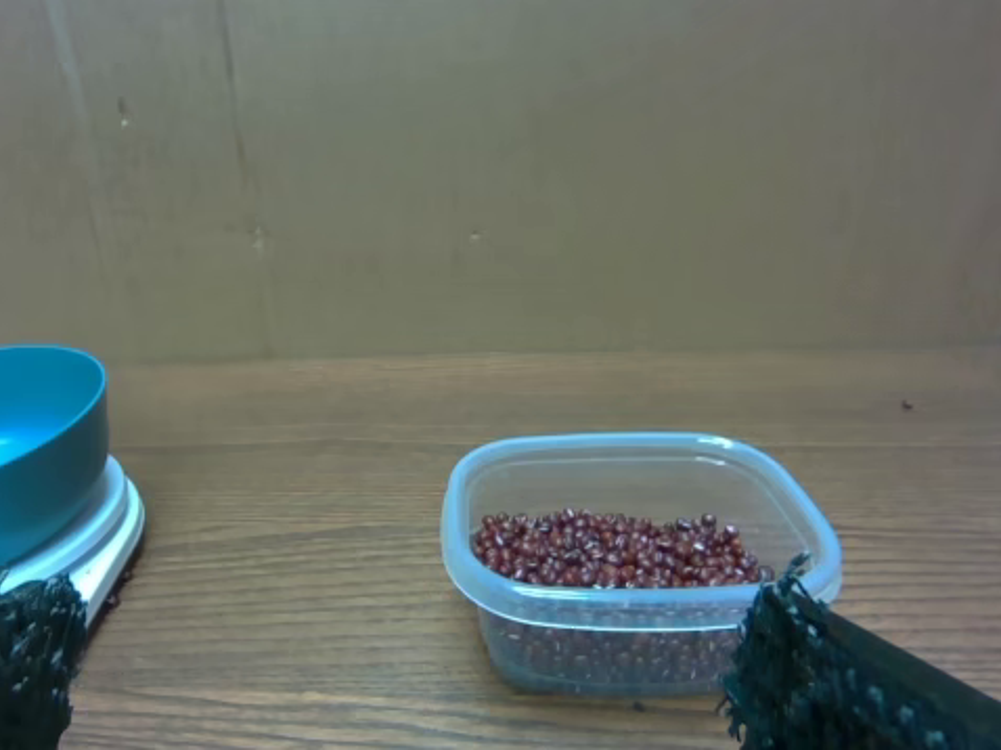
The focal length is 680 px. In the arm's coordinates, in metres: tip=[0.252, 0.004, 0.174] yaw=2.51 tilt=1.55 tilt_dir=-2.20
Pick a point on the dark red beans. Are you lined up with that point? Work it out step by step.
Dark red beans: pixel (612, 549)
Going straight down, the gripper lands: below the image
Gap right in the image ~ 0.082 m
Gap up in the image ~ 0.179 m
Image right, in the arm's axes = (cos(yaw), sin(yaw)) = (cos(2.51), sin(2.51)) = (-0.807, 0.590)
Image up, in the arm's axes = (-sin(yaw), cos(yaw)) = (-0.590, -0.807)
Move = gap right * image right + gap up * image up = 0.082 * (-0.807, 0.590) + 0.179 * (-0.590, -0.807) = (-0.172, -0.096) m
Target = tip + move = (0.252, 0.004) + (-0.172, -0.096) = (0.080, -0.092) m
Distance to move = sqrt((-0.172)**2 + (-0.096)**2) = 0.197 m
Lined up (within 0.02 m)? 0.197 >= 0.02, so no
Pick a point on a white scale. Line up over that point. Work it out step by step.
White scale: pixel (89, 545)
Going straight down, the gripper lands: below the image
Gap right in the image ~ -0.182 m
Gap up in the image ~ 0.208 m
Image right, in the arm's axes = (cos(yaw), sin(yaw)) = (cos(2.51), sin(2.51)) = (-0.807, 0.590)
Image up, in the arm's axes = (-sin(yaw), cos(yaw)) = (-0.590, -0.807)
Move = gap right * image right + gap up * image up = -0.182 * (-0.807, 0.590) + 0.208 * (-0.590, -0.807) = (0.024, -0.275) m
Target = tip + move = (0.252, 0.004) + (0.024, -0.275) = (0.276, -0.271) m
Distance to move = sqrt(0.024**2 + (-0.275)**2) = 0.276 m
Lined up before the move (within 0.02 m)? 0.276 >= 0.02, so no
